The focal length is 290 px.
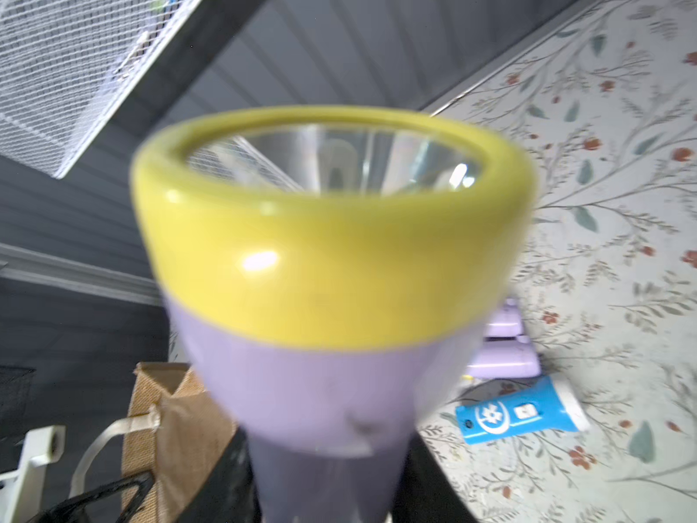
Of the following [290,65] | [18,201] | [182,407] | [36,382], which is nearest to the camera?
[182,407]

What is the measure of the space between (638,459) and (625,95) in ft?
1.202

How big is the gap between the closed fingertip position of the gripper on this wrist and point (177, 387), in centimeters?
29.7

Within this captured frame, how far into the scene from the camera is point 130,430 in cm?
30.8

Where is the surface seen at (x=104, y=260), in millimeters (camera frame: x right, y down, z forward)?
(-589, -2, 669)

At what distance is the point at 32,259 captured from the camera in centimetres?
60.0

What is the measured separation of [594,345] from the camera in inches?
12.74

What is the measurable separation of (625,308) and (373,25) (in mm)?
427

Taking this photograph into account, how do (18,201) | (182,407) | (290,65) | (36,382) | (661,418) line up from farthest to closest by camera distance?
(36,382) > (18,201) > (290,65) > (182,407) > (661,418)

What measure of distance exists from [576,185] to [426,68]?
26.4cm

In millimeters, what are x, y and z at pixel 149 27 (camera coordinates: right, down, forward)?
(-174, -191, 242)

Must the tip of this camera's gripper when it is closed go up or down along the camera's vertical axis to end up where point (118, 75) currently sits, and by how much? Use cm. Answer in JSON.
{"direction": "up", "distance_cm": 21.3}

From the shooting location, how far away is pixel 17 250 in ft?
1.894

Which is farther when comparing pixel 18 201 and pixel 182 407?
pixel 18 201

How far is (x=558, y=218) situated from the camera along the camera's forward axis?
0.371 metres

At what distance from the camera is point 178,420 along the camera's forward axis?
0.346m

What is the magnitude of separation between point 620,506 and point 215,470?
385mm

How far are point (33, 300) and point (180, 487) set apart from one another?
1.975 feet

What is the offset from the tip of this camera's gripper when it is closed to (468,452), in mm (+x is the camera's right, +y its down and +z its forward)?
(144, 158, 258)

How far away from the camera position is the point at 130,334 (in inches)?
28.71

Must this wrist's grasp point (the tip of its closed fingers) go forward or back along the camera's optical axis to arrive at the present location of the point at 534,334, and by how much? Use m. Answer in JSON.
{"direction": "forward", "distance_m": 0.256}

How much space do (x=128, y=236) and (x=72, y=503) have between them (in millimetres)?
504

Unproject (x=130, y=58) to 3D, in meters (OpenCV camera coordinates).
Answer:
(-0.200, -0.173, 0.253)

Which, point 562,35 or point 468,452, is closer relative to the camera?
point 468,452

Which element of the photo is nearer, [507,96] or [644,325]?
[644,325]

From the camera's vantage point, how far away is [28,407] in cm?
52.8

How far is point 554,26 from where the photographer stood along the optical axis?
0.437 m
